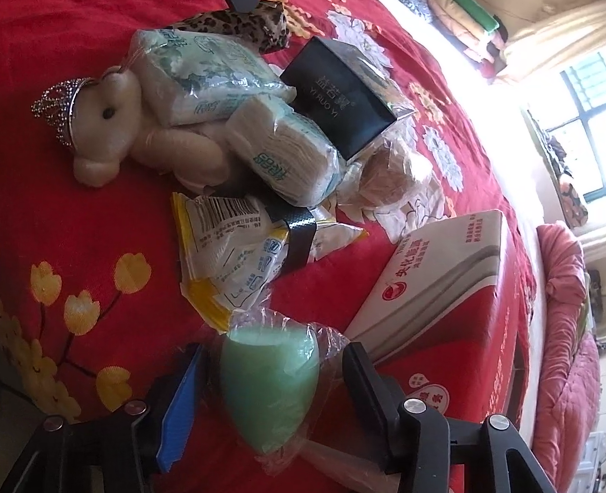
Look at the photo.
The distance separating pixel column 106, row 299 and the cream teddy bear at column 131, row 134 is roughly 6.7 cm.
The range from the camera to the yellow-edged snack packet at column 233, row 250 is 11.4 cm.
The green egg-shaped sponge at column 268, row 390 appears at a camera distance of 9.3 cm.
Weighing the cream teddy bear at column 131, row 134 against the bagged bun at column 396, row 173 for camera distance, the nearer is the cream teddy bear.
Along the camera's viewing axis, pixel column 106, row 299 is 9.6 cm out.
